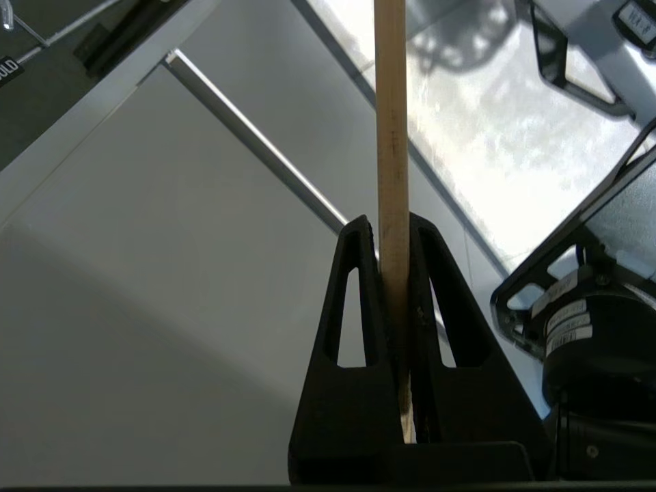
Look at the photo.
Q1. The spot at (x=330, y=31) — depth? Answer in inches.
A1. 32.2 inches

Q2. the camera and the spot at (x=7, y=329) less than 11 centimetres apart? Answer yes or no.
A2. no

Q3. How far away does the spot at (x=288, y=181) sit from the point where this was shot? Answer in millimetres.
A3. 471 millimetres

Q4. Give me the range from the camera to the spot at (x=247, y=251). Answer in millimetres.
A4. 377 millimetres

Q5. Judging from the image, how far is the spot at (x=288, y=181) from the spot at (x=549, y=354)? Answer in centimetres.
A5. 29.7 centimetres

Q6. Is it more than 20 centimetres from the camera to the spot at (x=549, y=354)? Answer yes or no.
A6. yes

